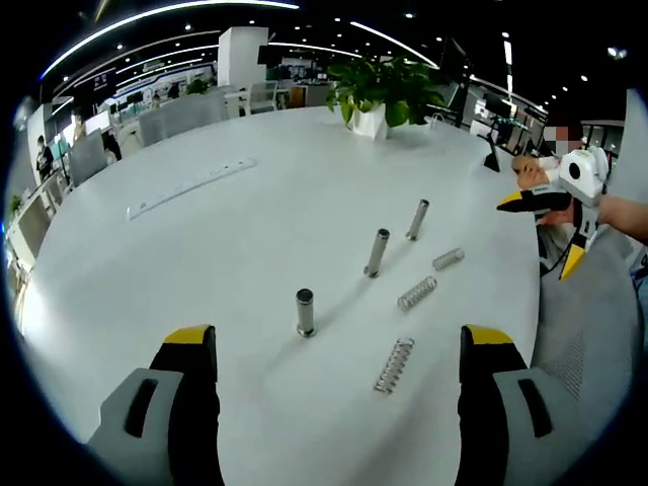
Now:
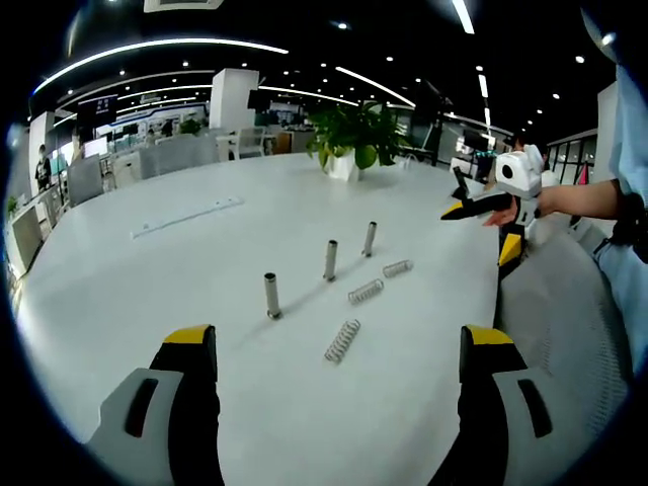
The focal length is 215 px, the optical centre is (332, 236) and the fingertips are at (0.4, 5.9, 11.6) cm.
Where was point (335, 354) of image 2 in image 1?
[387, 383]
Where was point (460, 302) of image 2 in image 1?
[512, 303]
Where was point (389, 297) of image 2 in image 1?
[442, 297]
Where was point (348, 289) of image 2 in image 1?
[396, 290]
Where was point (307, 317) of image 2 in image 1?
[349, 328]
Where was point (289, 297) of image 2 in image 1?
[323, 305]
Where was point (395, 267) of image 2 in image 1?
[446, 258]
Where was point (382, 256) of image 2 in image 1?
[426, 238]
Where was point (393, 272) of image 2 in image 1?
[443, 264]
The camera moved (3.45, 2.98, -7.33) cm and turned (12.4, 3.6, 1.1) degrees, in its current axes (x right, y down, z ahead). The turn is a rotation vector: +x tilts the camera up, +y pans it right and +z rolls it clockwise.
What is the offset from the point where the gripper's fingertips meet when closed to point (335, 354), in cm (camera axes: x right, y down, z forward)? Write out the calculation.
In image 1: (387, 383)
Lens distortion: too large to triangulate
Depth by eye: about 19.0 cm
Right of the camera: about 0.3 cm
Down from the camera: about 11.7 cm
From the fingertips = (right, down, depth) - fingertips = (0.3, 11.7, 19.0) - (0.4, 5.9, 11.6) = (-0.1, 5.8, 7.4) cm
Would the fingertips close on that exact spot? no
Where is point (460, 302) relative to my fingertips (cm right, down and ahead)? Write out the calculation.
In image 1: (512, 303)
Lens distortion: too large to triangulate
Depth by eye: about 26.2 cm
Right of the camera: about 18.5 cm
Down from the camera: about 9.5 cm
From the fingertips = (right, down, depth) - fingertips = (18.5, 9.5, 26.2) - (0.4, 5.9, 11.6) = (18.1, 3.6, 14.6) cm
Would the fingertips close on that exact spot? no
